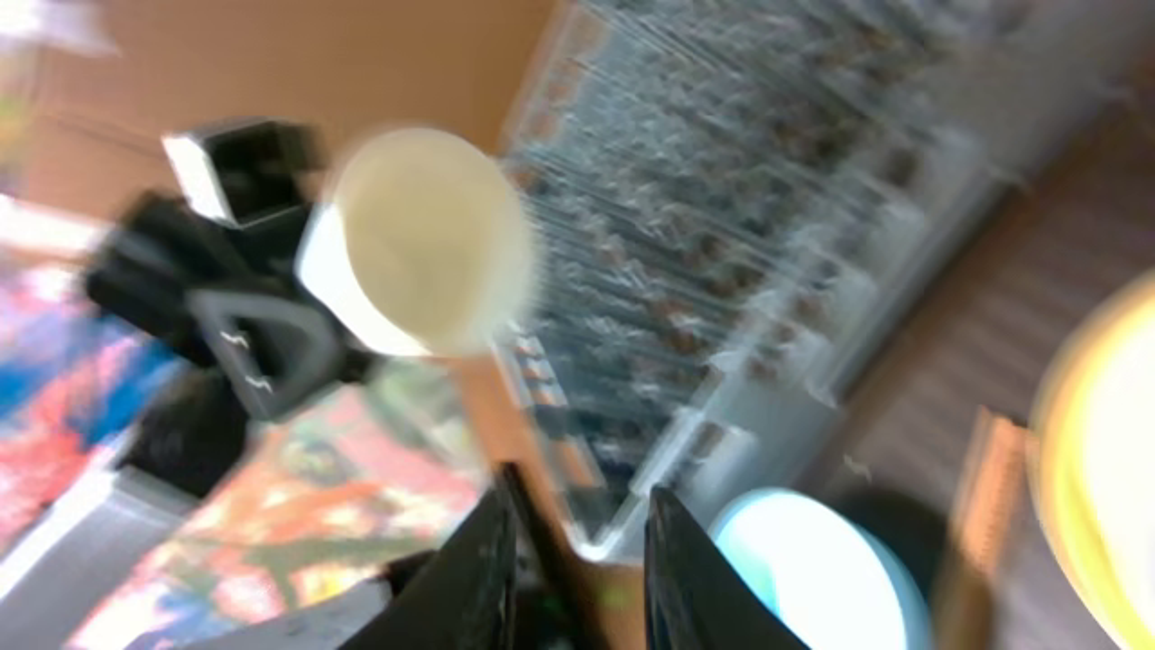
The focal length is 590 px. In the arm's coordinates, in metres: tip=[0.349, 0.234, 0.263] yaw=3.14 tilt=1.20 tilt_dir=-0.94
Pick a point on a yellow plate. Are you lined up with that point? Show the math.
Yellow plate: at (1069, 520)
Where the gripper would land if it went straight down: (1138, 567)
Offset right in the image ≈ -0.016 m
Offset up in the image ≈ 0.018 m
Image right, in the arm's axes = (cos(yaw), sin(yaw)) = (cos(3.14), sin(3.14)) = (-1.000, 0.002)
Image up, in the arm's axes = (-sin(yaw), cos(yaw)) = (-0.002, -1.000)
Move = offset right × image right + offset up × image up = -0.016 × (-1.000, 0.002) + 0.018 × (-0.002, -1.000) = (0.016, -0.018) m
Goal = tip + move = (0.349, 0.234) + (0.016, -0.018) = (0.365, 0.216) m
Length of the move = √(0.016² + (-0.018)²) = 0.024 m
Lined up (within 0.02 m)? 0.024 ≥ 0.02, so no
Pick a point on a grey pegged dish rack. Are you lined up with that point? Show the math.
Grey pegged dish rack: at (760, 168)
Where the gripper would land if it went straight down: (1138, 567)
Offset right in the image ≈ -0.141 m
Offset up in the image ≈ 0.285 m
Image right, in the arm's axes = (cos(yaw), sin(yaw)) = (cos(3.14), sin(3.14)) = (-1.000, 0.002)
Image up, in the arm's axes = (-sin(yaw), cos(yaw)) = (-0.002, -1.000)
Move = offset right × image right + offset up × image up = -0.141 × (-1.000, 0.002) + 0.285 × (-0.002, -1.000) = (0.140, -0.285) m
Goal = tip + move = (0.349, 0.234) + (0.140, -0.285) = (0.489, -0.051) m
Length of the move = √(0.140² + (-0.285)²) = 0.318 m
Lined up (within 0.02 m)? 0.318 ≥ 0.02, so no
